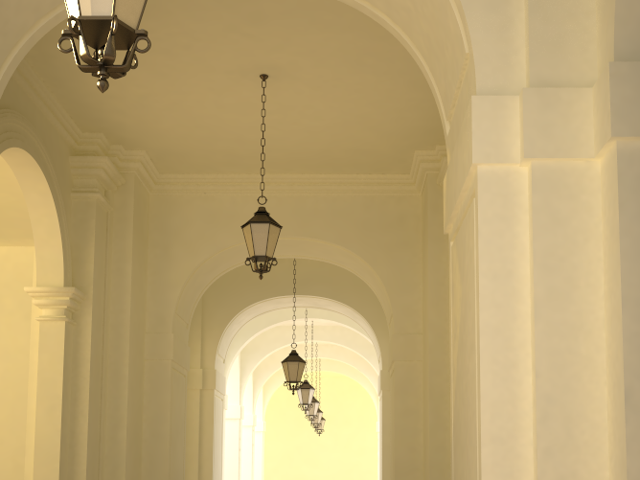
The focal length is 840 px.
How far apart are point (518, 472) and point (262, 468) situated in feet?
98.6

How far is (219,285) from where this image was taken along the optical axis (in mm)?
18393

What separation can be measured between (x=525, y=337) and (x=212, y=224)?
9.67m

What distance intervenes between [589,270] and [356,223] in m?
9.17

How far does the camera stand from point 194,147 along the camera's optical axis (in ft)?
42.7

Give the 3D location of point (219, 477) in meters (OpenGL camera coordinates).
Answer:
(-2.26, -5.28, -18.26)

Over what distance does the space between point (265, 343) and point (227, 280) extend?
29.7 feet

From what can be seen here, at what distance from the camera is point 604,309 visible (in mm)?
4811

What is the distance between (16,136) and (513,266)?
7.16m

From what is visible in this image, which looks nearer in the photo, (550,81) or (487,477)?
(487,477)

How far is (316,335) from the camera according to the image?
89.1 ft

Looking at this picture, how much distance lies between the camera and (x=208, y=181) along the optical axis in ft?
46.3

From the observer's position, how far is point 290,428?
3916 cm

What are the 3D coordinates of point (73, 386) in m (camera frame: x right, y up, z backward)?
(-3.44, -2.03, -11.60)

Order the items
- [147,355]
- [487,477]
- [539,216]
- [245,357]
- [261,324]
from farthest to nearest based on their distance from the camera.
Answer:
[245,357] → [261,324] → [147,355] → [539,216] → [487,477]

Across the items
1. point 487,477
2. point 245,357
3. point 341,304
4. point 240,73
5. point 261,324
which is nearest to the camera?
point 487,477

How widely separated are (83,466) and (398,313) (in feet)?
17.7

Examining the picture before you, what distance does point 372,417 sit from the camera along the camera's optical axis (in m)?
39.2

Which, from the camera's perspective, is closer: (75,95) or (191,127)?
(75,95)

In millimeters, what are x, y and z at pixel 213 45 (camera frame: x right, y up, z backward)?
(-1212, 2170, -10129)

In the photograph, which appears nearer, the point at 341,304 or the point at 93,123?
the point at 93,123

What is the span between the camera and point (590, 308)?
15.8 feet

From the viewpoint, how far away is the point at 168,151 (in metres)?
13.2
